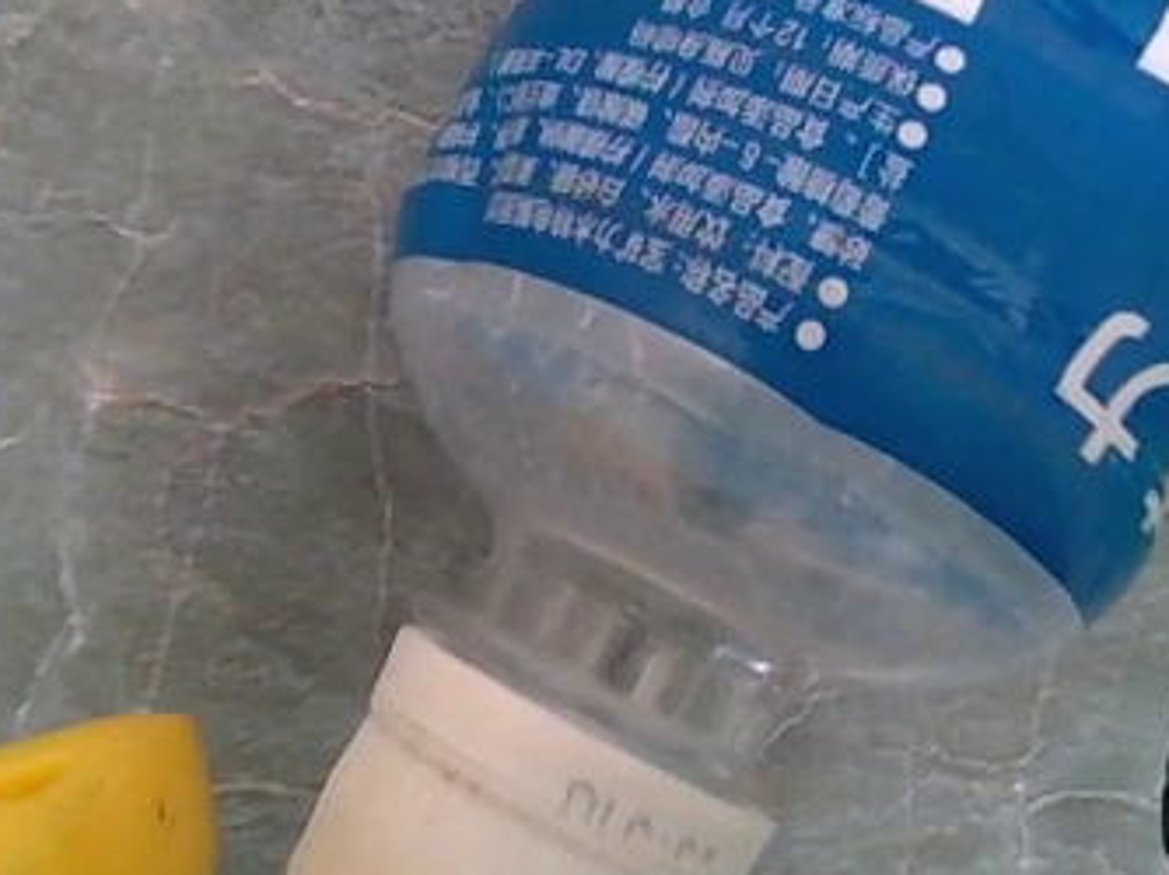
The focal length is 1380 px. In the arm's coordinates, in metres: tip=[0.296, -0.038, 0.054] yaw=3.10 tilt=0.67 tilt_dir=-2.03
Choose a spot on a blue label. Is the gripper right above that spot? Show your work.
Blue label: pixel (908, 145)
Spot straight below the gripper: (679, 778)
Offset right in the image ≈ 0.009 m
Offset up in the image ≈ 0.039 m
Image right, in the arm's axes = (cos(yaw), sin(yaw)) = (cos(3.10), sin(3.10)) = (-0.999, 0.042)
Image up, in the arm's axes = (-sin(yaw), cos(yaw)) = (-0.042, -0.999)
Move = offset right × image right + offset up × image up = 0.009 × (-0.999, 0.042) + 0.039 × (-0.042, -0.999) = (-0.011, -0.039) m
Target = tip + move = (0.296, -0.038) + (-0.011, -0.039) = (0.285, -0.077) m
Distance to move = √((-0.011)² + (-0.039)²) = 0.041 m
Lined up (within 0.02 m)? 0.041 ≥ 0.02, so no
